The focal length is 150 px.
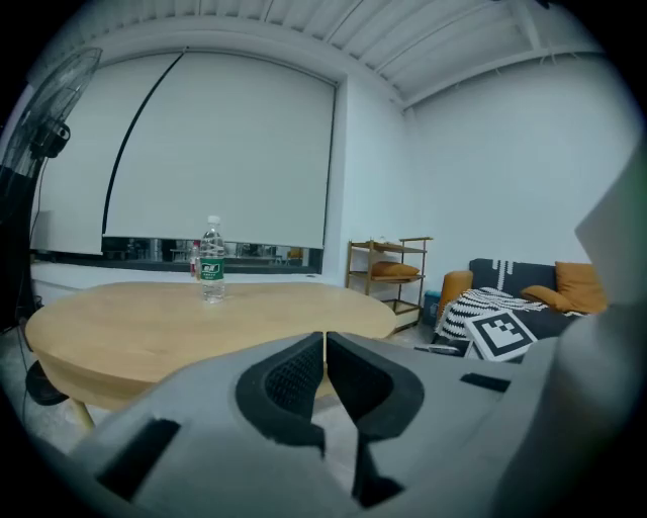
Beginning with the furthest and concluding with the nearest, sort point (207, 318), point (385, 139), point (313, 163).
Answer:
point (385, 139) > point (313, 163) > point (207, 318)

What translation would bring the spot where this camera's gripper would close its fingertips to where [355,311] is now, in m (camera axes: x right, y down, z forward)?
(0.077, 0.092, 0.295)

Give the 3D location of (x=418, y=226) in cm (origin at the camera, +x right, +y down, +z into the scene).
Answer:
(109.5, -38.0, 161.2)

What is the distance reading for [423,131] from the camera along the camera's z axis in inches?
55.77

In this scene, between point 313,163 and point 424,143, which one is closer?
point 313,163

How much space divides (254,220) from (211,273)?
0.783 m

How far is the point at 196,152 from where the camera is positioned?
75.2 centimetres

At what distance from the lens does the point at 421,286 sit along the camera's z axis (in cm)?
125.9

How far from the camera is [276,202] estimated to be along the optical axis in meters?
1.088

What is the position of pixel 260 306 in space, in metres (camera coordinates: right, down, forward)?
(-0.173, 0.128, 0.385)

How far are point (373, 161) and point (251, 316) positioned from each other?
1.540m

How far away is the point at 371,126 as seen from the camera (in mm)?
1235

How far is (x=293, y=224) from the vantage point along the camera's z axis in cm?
117.2

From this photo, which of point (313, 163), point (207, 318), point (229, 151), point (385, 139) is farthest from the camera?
point (385, 139)

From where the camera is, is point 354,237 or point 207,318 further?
point 354,237

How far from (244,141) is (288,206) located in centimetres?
62.7

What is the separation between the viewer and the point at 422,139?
1446 millimetres

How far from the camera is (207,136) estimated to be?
2.515 ft

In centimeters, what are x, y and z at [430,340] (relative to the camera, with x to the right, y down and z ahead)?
(82.8, 64.3, 97.6)

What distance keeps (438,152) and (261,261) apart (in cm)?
224.8

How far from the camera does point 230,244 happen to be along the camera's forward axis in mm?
1102

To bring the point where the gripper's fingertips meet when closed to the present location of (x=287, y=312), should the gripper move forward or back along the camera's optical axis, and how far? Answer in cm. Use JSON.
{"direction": "forward", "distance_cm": 25.8}

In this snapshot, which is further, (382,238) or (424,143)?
(424,143)

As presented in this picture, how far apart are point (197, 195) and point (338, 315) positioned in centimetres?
113.4

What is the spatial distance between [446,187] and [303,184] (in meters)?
1.493

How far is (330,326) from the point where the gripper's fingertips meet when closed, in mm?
223

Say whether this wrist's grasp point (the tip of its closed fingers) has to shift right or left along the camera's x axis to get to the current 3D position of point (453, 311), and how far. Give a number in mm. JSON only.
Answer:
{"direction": "right", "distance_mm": 765}
